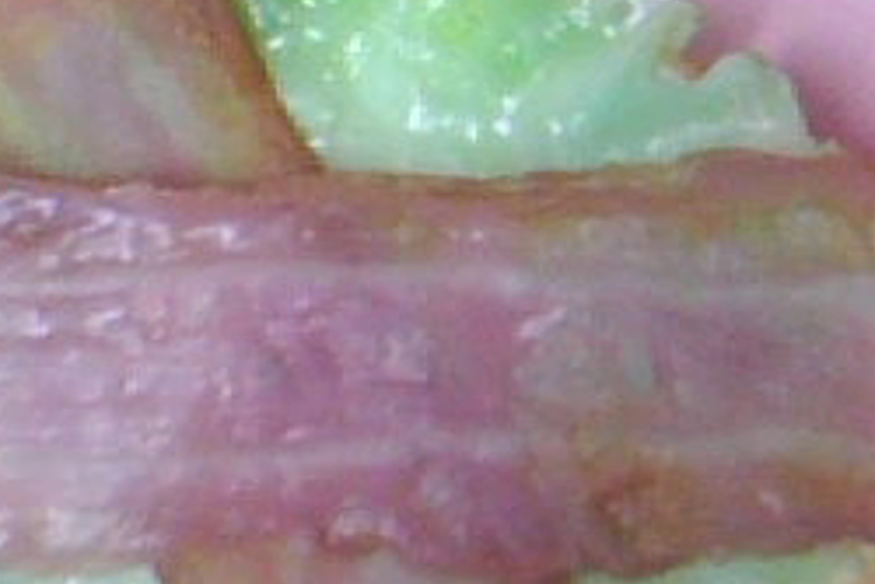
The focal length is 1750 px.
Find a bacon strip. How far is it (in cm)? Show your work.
Position in the image: (631, 365)
Endpoints: (387, 176), (398, 550)
Size in pixels = √((398 - 387)² + (550 - 176)²) = 374 px
True size ≈ 4.2 cm
Distance = focal length · true size / size in pixels = 1750 · 4.2 / 374 = 19.7 cm
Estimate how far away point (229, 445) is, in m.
0.20
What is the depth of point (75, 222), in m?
0.20
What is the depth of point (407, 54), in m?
0.20
